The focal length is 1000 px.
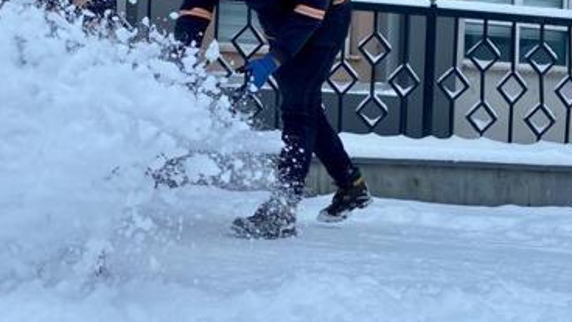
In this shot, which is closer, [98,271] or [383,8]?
[98,271]

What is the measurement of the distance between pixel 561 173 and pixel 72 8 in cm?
439

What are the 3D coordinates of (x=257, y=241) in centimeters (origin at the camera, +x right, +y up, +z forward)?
(-11, -31, 386)

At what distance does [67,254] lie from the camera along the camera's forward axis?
2.56 m

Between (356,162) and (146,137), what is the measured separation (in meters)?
3.70

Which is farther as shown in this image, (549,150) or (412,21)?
(412,21)

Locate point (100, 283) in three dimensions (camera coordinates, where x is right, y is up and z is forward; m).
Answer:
(-0.47, -0.31, 2.53)

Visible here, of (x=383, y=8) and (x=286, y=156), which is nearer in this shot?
(x=286, y=156)

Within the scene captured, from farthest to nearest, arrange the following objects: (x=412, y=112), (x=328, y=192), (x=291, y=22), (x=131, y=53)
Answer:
(x=412, y=112) → (x=328, y=192) → (x=291, y=22) → (x=131, y=53)

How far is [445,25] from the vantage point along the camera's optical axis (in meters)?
8.86

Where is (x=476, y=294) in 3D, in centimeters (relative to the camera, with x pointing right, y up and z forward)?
(52, -37, 283)

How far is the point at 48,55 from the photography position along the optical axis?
8.04ft

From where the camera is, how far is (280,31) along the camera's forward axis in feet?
13.0

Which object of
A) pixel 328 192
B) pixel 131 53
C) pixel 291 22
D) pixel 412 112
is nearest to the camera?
pixel 131 53

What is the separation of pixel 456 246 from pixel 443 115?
4374mm

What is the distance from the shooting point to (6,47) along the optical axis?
2443 mm

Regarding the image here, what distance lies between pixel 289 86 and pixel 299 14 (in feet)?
1.23

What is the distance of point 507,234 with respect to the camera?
497 cm

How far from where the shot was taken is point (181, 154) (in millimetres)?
2521

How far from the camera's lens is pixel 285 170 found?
13.3ft

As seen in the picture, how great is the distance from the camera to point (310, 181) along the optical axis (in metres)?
6.09

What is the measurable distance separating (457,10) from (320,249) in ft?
11.8

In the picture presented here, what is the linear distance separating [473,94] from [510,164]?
3.00m
